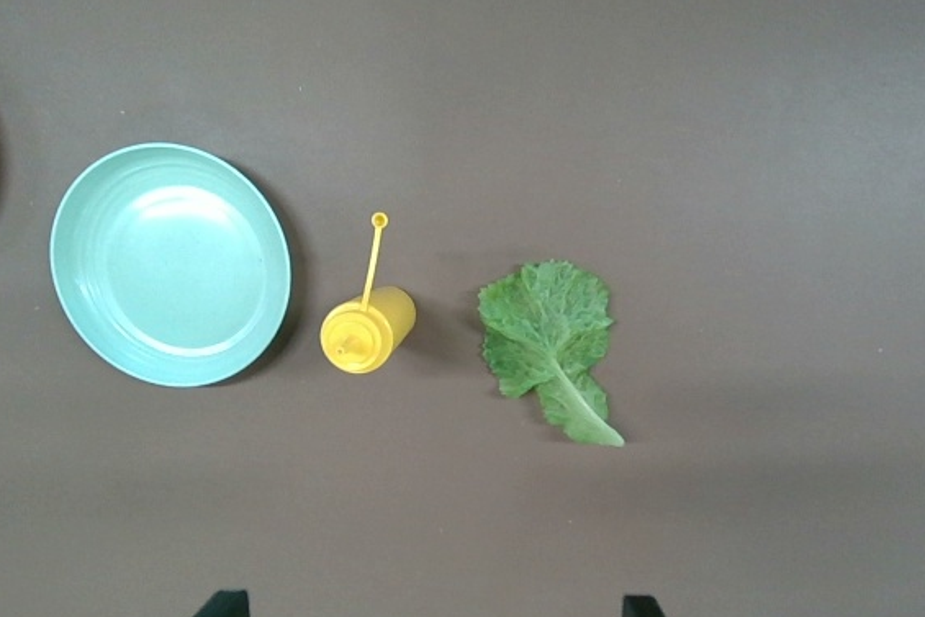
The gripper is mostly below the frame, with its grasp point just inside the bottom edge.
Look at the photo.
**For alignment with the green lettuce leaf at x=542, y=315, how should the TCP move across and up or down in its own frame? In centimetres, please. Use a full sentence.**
To line the gripper up with the green lettuce leaf at x=542, y=315 in its own frame, it should move 6.4 centimetres to the right and 7.0 centimetres up.

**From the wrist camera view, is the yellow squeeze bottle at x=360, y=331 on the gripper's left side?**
Yes.

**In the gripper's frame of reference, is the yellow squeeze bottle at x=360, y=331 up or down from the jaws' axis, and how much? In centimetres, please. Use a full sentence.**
The TCP, moving up or down in the gripper's own frame to center on the yellow squeeze bottle at x=360, y=331, needs to go 6.2 centimetres up.

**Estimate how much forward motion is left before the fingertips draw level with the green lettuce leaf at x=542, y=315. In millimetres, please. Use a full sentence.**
Moving straight along its axis, the tool tip reaches the level of the green lettuce leaf at x=542, y=315 after 379 millimetres.

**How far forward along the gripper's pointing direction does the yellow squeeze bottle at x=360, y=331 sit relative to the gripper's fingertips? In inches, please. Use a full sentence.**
The along-axis distance from the fingertips to the yellow squeeze bottle at x=360, y=331 works out to 9.7 inches.

